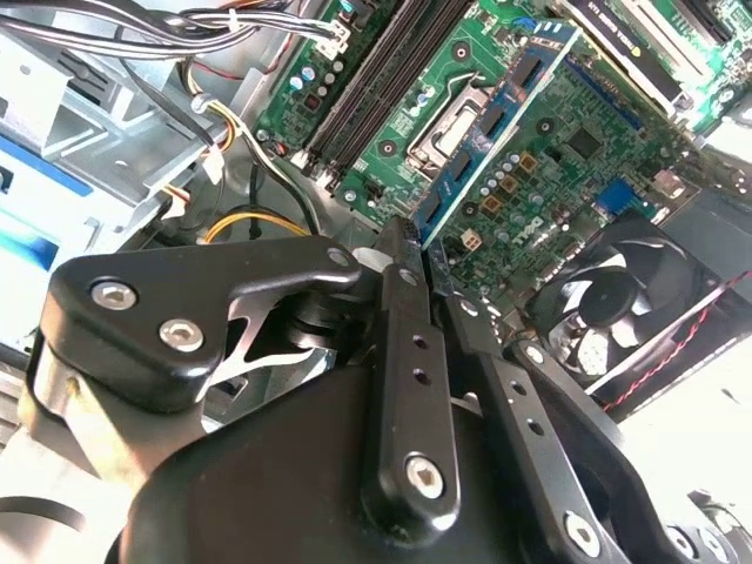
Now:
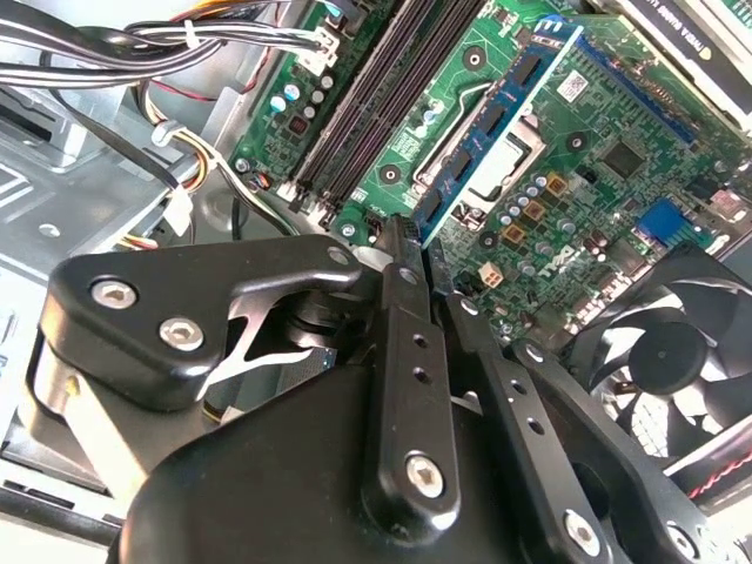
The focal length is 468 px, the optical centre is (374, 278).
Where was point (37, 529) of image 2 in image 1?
hidden
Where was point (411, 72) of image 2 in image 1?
[408, 61]
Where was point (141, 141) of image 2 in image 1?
[184, 107]
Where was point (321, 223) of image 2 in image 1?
[327, 188]
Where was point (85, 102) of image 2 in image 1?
[143, 71]
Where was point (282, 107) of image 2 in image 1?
[299, 86]
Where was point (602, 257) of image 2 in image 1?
[566, 227]
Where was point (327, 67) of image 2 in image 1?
[339, 53]
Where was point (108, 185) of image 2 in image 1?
[158, 139]
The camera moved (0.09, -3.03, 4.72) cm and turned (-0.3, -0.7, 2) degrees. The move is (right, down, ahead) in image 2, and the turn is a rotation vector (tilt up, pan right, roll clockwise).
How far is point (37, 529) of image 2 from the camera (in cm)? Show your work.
Same point in image 1: hidden, so can't triangulate
Estimated depth: about 18.3 cm
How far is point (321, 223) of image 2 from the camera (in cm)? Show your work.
Same point in image 1: (327, 188)
Lens distortion: small
With the camera's turn undone = (327, 188) rotated by (0.3, 0.7, -2) degrees = (330, 187)
Parallax in y = 187 - 223 = -36 px
Pixels from centre = 187 - 278 = -91 px
Depth = (focal length * move down - pixels from centre * move ahead) / parallax = (468 * (-3.03) - (-91) * 4.72) / (-36) = (-1418.04 - (-429.52)) / (-36) = -988.52 / (-36) = 27.5 cm
